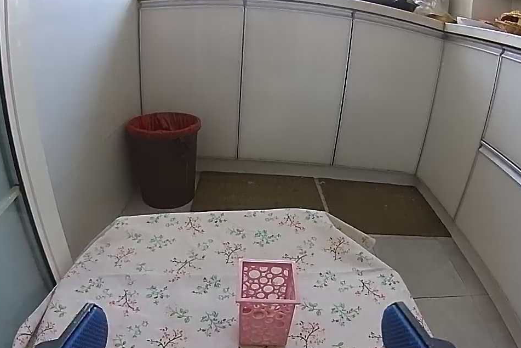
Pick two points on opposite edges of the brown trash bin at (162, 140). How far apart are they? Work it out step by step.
Actual size ≈ 23.0 cm
Edge pixels: (131, 160), (195, 160)
Size in the image = 195 - 131 = 64 px
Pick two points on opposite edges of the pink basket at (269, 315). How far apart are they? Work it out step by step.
Actual size ≈ 7.3 cm
Edge pixels: (236, 301), (297, 304)
Size in the image = √((297 - 236)² + (304 - 301)²) = 61 px
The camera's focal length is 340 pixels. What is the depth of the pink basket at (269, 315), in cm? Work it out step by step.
Distance from the camera = focal length × actual size / size in the image = 340 × 7.3 / 61 = 40.7 cm
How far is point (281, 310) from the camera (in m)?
0.409
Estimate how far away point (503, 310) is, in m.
0.777
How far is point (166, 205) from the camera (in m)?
1.224
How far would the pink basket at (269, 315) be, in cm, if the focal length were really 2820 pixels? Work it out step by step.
Distance from the camera = focal length × actual size / size in the image = 2820 × 7.3 / 61 = 337.5 cm
